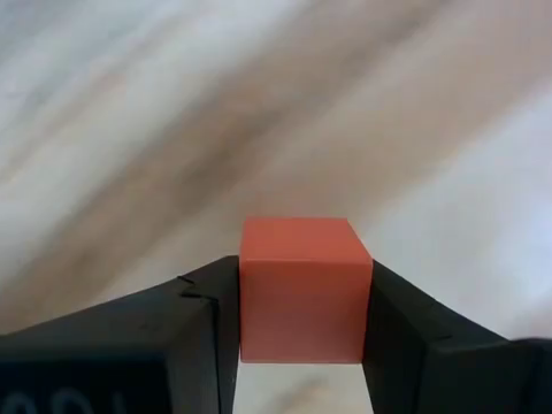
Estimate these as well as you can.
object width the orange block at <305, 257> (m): 0.03
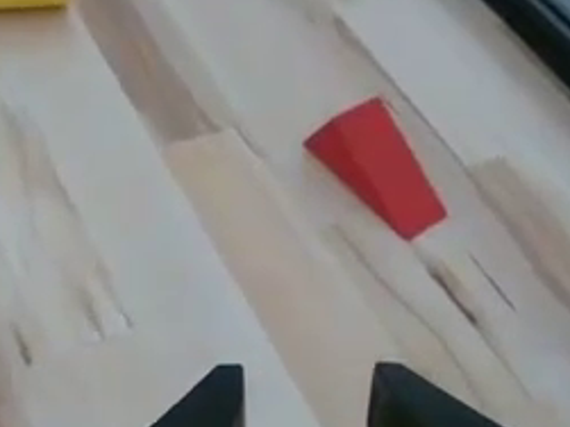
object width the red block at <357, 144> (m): 0.03
